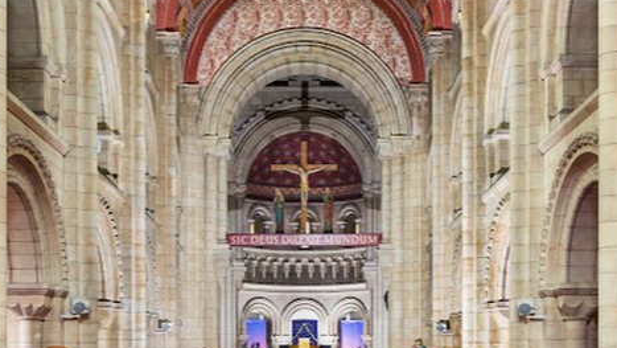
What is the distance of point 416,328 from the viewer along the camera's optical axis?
3845 centimetres

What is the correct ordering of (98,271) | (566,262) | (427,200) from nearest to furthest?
(566,262), (98,271), (427,200)

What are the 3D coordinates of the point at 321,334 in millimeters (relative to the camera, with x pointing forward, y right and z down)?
(53392, 626, 7562)

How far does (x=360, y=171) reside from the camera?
53.6 meters

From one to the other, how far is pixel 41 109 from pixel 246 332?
3667cm

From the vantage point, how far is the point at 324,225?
2126 inches

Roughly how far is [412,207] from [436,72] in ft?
22.5

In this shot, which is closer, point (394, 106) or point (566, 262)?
point (566, 262)

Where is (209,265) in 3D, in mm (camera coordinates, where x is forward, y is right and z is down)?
(42410, -3719, 3423)

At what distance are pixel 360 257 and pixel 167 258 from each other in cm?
1886

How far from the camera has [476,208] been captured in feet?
82.1

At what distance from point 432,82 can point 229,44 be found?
941cm

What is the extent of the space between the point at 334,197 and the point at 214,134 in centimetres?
1401

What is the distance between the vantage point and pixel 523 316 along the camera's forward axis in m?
18.6

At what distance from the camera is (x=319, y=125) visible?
51637mm

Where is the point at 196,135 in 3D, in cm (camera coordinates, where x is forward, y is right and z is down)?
(4096, -405, -137)

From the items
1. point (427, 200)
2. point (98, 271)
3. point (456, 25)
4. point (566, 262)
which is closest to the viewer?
point (566, 262)

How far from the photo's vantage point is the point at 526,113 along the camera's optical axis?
64.0ft

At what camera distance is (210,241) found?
141 feet

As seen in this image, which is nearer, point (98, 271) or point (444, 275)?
point (98, 271)

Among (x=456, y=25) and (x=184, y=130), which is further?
(x=184, y=130)

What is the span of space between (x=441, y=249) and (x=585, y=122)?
679 inches

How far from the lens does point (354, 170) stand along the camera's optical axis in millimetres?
54477
